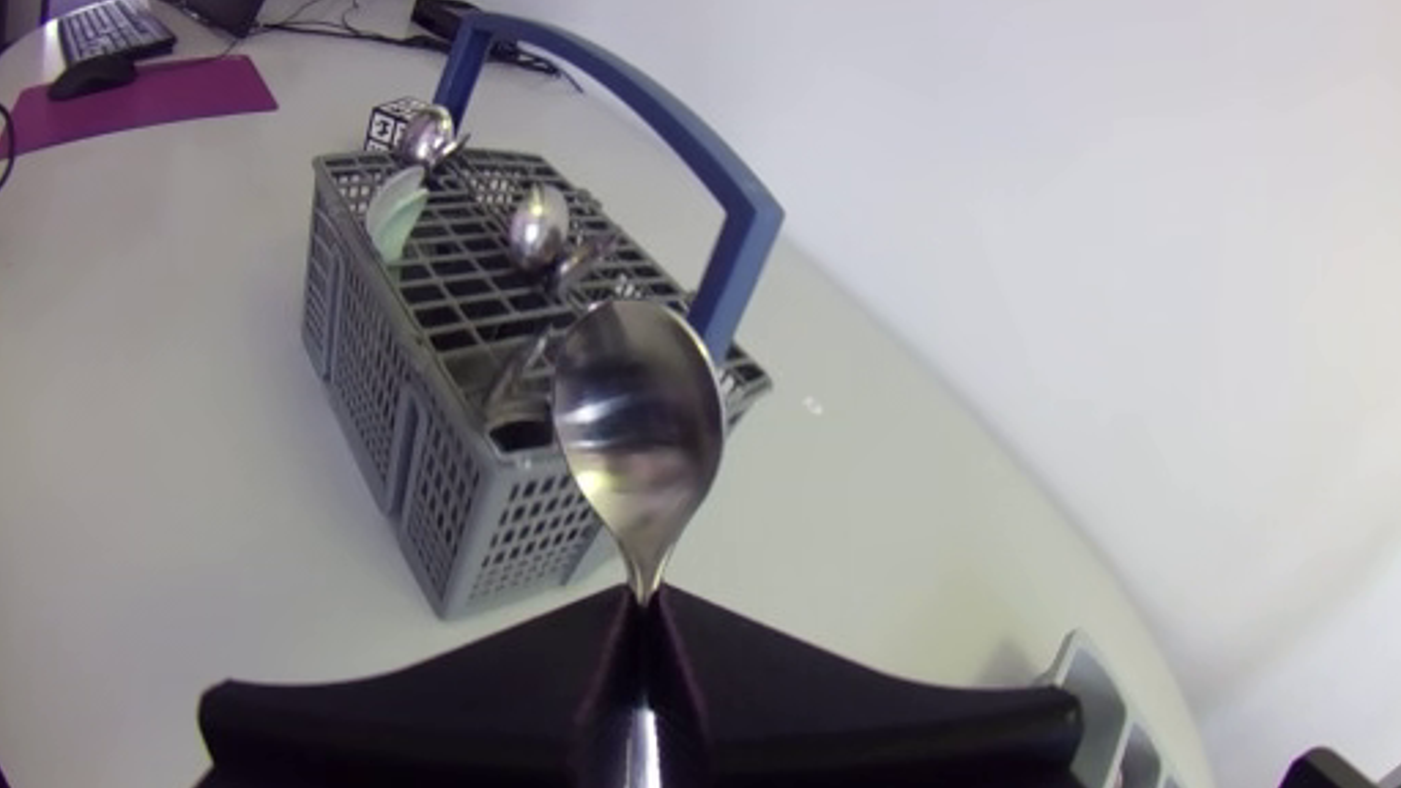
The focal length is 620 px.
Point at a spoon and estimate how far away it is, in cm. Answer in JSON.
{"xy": [636, 482], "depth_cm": 9.9}
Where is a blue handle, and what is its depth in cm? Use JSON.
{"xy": [751, 209], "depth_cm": 17.3}
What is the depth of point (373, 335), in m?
0.241
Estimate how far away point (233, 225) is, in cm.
37.8
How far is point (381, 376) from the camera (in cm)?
24.2
